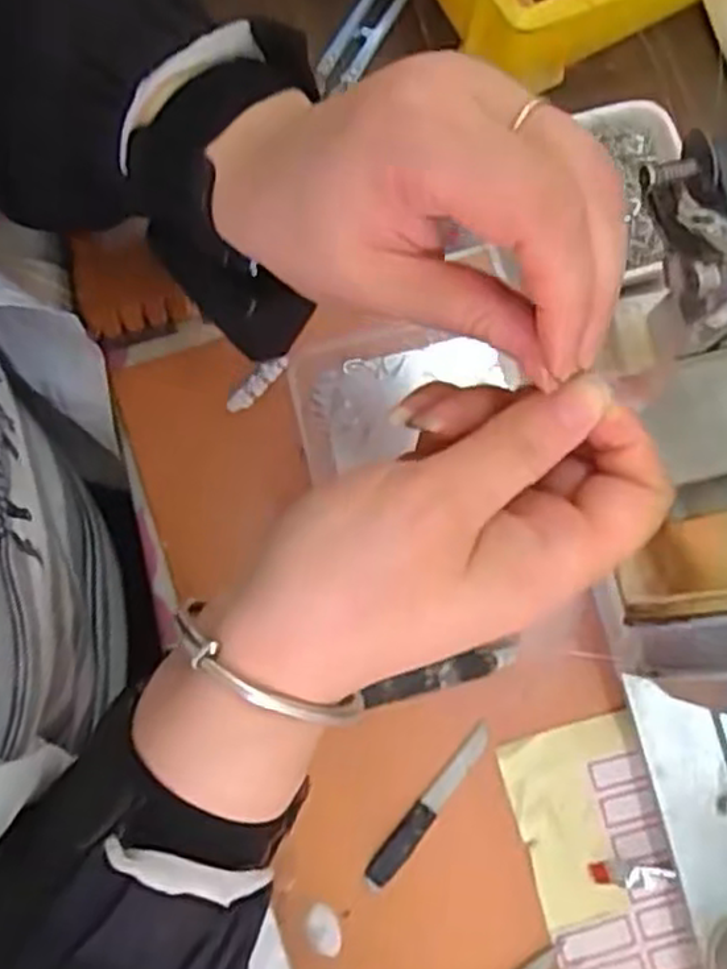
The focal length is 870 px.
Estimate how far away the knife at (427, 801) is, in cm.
36.7
